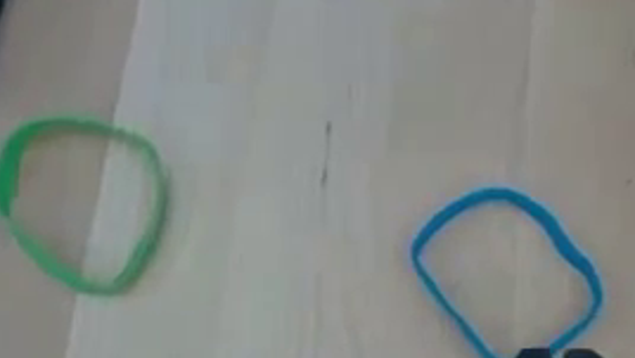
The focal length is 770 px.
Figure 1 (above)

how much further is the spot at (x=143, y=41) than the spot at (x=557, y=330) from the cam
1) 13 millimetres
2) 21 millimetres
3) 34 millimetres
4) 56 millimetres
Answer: 4)
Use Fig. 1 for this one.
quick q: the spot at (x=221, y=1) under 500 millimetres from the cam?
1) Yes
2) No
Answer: 1)
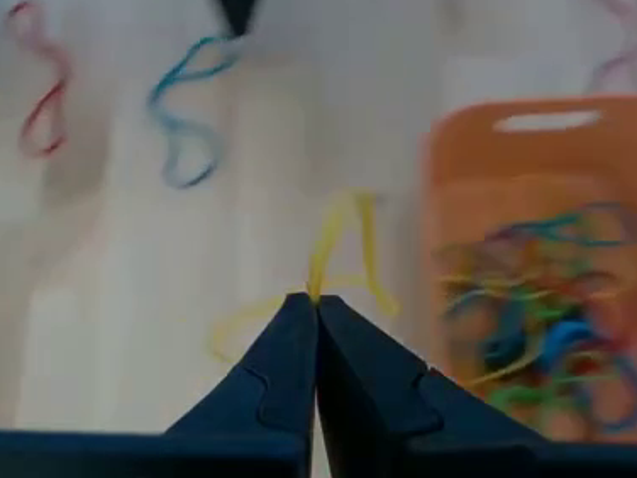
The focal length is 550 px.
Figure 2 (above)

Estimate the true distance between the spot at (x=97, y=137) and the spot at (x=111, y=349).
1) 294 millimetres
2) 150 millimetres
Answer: 2)
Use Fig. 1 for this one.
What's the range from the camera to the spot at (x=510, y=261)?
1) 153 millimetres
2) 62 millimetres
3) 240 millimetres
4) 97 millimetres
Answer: 3)
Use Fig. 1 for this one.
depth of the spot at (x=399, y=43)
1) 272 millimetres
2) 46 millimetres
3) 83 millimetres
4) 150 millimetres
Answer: 1)
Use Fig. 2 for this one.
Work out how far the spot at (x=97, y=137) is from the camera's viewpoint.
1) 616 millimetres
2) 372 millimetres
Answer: 2)
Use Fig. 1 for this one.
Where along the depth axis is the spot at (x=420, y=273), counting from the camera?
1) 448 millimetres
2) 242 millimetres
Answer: 2)
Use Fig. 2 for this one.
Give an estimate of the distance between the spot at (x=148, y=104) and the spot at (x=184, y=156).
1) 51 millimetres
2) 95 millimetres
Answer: 1)
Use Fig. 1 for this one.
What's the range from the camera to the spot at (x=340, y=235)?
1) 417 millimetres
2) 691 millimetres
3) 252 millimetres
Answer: 3)
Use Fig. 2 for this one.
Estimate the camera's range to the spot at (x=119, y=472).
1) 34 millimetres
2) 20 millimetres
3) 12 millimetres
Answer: 1)
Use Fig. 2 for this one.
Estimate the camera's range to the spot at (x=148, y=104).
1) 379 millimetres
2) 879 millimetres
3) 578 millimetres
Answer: 1)
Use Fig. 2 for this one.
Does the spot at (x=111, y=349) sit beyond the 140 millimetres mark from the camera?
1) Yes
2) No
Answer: 1)
